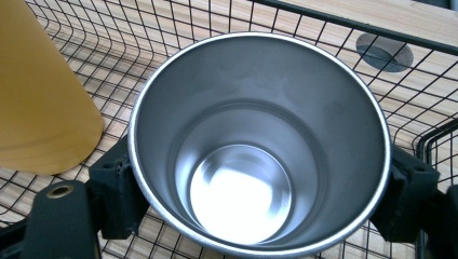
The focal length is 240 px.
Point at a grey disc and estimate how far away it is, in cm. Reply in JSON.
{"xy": [384, 51], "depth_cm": 21.1}
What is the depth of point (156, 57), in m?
0.197
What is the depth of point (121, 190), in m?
0.067
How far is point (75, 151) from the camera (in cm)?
14.0
